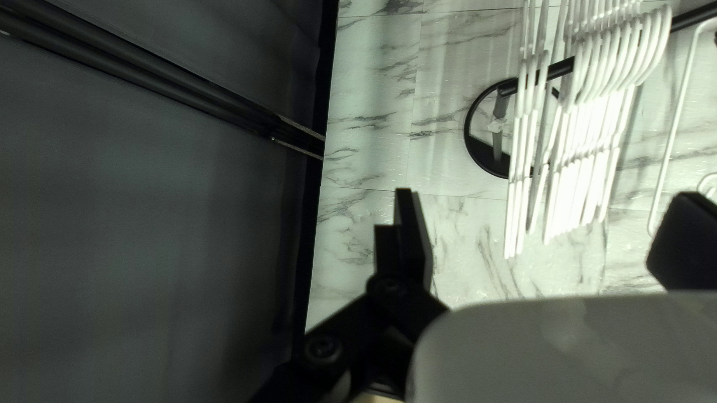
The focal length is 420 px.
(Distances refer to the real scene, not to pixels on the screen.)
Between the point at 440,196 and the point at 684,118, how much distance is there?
14.05 inches

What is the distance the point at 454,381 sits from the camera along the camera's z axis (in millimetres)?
70

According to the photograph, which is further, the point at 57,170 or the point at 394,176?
the point at 394,176

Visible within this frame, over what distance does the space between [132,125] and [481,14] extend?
1.817ft

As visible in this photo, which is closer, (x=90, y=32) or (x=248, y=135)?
(x=90, y=32)

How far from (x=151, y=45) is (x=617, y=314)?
58.4 cm

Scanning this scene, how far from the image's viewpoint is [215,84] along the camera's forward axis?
642 mm

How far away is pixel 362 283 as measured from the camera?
731 mm

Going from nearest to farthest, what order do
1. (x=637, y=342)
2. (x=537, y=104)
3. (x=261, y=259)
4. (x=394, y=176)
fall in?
(x=637, y=342), (x=537, y=104), (x=394, y=176), (x=261, y=259)

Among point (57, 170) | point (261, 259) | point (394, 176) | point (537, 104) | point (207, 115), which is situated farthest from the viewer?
point (261, 259)

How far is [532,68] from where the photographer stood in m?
0.337

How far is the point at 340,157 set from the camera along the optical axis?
0.764 metres

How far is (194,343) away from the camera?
63.7 cm

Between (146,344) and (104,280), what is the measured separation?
0.112 meters

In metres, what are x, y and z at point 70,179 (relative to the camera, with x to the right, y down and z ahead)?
(-0.306, -0.023, 0.455)

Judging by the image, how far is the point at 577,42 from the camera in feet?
1.126

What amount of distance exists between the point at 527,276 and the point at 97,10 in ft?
2.143

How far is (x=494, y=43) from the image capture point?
27.40 inches

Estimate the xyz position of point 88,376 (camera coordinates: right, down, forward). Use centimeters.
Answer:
(-30.4, 19.7, 47.6)

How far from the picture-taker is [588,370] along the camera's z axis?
2.72 inches

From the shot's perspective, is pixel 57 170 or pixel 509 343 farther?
pixel 57 170

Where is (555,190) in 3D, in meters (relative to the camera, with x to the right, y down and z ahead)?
(0.195, -0.011, 0.422)

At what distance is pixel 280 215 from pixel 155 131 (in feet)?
1.125
